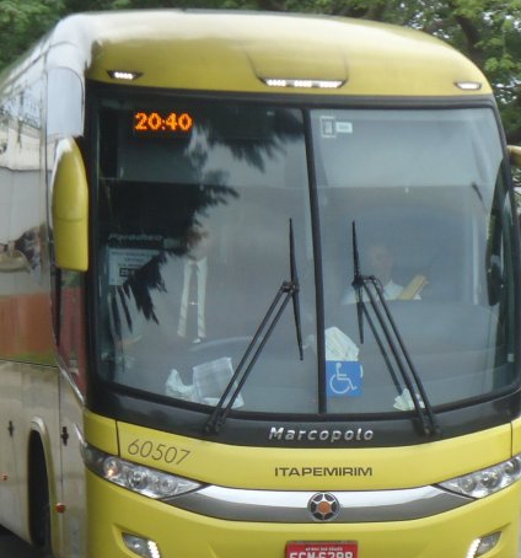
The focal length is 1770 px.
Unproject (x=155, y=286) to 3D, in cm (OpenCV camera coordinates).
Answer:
(-51, 4, 863)

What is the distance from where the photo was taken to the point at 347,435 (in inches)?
331

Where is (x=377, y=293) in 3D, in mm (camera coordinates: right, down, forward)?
(574, 69, 8655)

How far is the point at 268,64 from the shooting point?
8.97 m

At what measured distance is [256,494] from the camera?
27.2ft

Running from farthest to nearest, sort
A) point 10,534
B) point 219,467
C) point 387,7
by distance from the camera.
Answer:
1. point 387,7
2. point 10,534
3. point 219,467

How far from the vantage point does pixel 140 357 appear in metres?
8.52

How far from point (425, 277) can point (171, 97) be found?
5.08 ft

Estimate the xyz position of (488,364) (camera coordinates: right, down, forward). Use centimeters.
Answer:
(113, 43, 881)

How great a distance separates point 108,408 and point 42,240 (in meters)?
1.71

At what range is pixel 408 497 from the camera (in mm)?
8427

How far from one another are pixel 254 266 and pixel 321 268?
0.32m

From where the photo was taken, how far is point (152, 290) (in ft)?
28.3

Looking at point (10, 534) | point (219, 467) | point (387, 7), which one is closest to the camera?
point (219, 467)

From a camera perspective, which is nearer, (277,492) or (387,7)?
(277,492)

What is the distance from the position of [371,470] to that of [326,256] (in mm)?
1074

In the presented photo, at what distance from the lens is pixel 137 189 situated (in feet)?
28.6

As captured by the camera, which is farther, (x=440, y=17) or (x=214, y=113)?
(x=440, y=17)

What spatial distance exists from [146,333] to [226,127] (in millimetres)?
1126

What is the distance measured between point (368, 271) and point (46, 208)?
6.67 feet

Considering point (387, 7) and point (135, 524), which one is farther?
point (387, 7)

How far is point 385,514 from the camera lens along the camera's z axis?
8.40m

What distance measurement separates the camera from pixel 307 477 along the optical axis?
27.3ft
